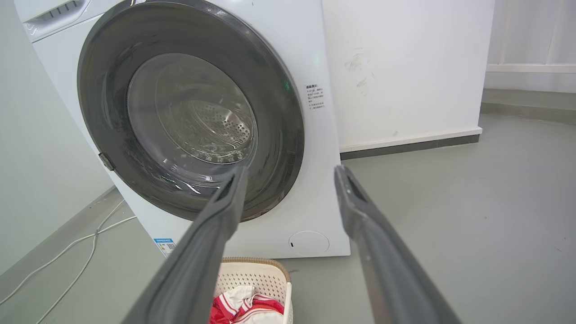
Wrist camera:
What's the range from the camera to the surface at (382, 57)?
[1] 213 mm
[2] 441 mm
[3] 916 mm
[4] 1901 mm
3
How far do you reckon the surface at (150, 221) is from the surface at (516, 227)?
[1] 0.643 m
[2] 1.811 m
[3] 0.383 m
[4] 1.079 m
4
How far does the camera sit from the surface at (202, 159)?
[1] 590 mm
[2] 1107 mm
1
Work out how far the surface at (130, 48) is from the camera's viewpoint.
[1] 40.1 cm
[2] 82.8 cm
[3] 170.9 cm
1
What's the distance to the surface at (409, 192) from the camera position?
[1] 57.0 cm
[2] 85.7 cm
2
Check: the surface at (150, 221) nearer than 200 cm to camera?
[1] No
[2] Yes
2
